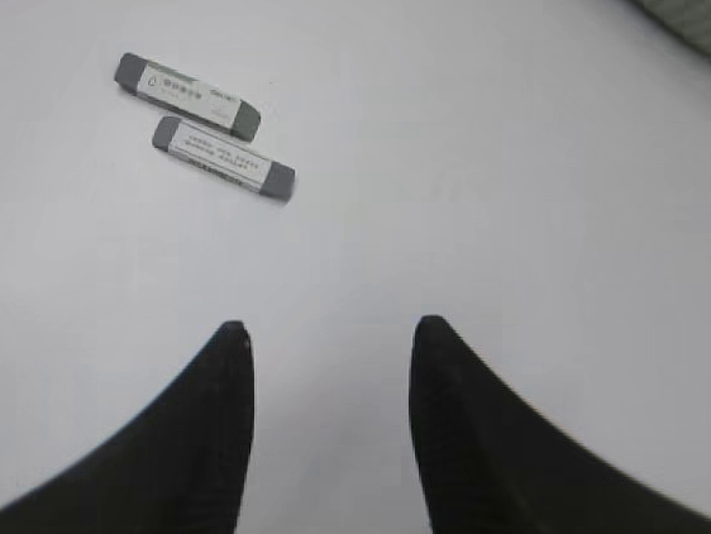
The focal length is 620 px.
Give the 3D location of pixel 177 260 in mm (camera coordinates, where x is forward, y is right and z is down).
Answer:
(272, -78, -3)

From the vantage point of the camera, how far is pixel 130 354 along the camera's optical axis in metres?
0.26

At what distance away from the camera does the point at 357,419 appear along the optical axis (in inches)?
11.23

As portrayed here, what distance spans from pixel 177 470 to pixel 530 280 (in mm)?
264

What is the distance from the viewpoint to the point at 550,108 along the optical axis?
32.7cm

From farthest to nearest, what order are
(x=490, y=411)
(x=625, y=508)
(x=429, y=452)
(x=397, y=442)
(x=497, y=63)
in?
(x=497, y=63), (x=397, y=442), (x=429, y=452), (x=490, y=411), (x=625, y=508)

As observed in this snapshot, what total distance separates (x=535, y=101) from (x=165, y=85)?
0.19 metres

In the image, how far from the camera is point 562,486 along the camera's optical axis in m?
0.07

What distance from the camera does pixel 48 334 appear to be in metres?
0.26

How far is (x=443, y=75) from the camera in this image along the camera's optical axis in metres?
0.31

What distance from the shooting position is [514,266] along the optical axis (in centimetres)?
31.2

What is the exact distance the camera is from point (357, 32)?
305 mm

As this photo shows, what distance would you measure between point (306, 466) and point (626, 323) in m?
0.18

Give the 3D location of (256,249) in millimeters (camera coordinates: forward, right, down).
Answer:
(281, -45, -8)

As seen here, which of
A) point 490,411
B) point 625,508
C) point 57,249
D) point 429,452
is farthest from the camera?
point 57,249

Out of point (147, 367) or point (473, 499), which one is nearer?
point (473, 499)

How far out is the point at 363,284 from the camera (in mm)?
292

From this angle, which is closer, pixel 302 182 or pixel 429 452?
pixel 429 452

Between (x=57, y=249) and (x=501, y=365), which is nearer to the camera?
(x=57, y=249)

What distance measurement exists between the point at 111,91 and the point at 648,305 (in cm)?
28.4

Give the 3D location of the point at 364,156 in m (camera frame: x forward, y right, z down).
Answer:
(0.299, 0.005, -0.054)

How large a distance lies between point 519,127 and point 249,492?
0.22 m

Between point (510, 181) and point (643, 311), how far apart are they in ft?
0.32
